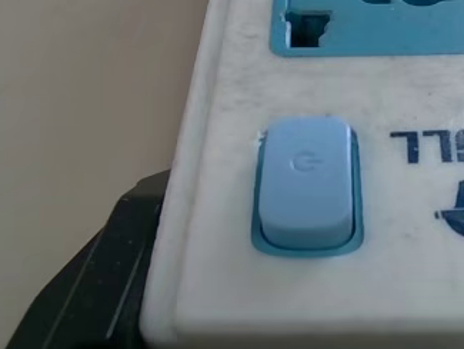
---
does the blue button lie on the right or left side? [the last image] right
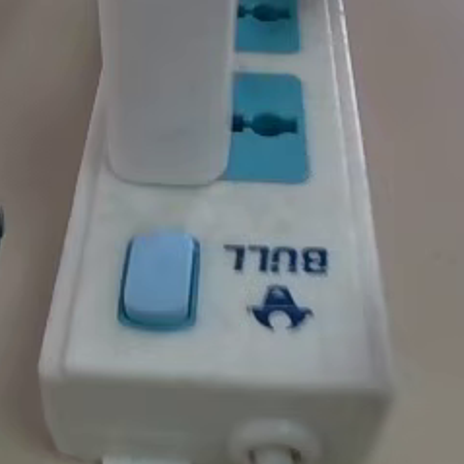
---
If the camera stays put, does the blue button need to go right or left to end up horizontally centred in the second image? right
